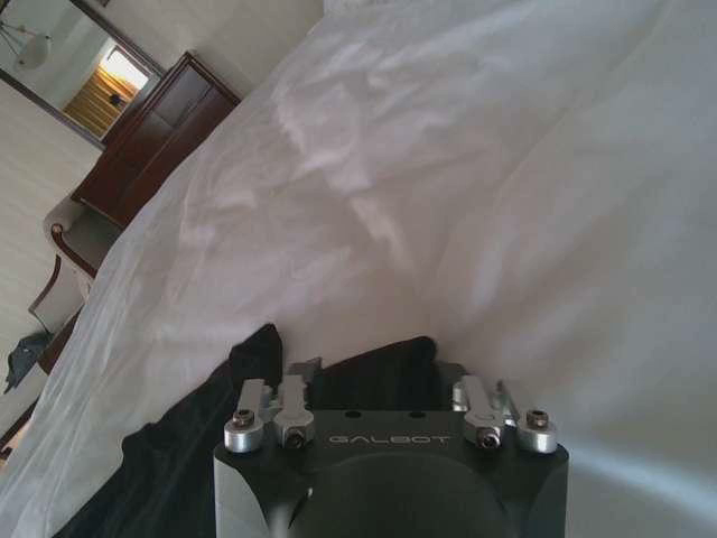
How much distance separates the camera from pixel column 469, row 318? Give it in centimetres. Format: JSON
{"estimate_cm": 21.2}
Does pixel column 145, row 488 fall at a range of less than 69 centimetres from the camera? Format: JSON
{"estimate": true}
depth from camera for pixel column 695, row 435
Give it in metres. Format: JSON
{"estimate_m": 0.127}
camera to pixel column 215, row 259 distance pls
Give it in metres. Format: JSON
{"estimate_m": 0.510}
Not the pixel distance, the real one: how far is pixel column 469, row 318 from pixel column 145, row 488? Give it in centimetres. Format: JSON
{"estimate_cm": 27.3}
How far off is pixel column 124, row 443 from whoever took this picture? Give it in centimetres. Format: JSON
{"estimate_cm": 37.5}
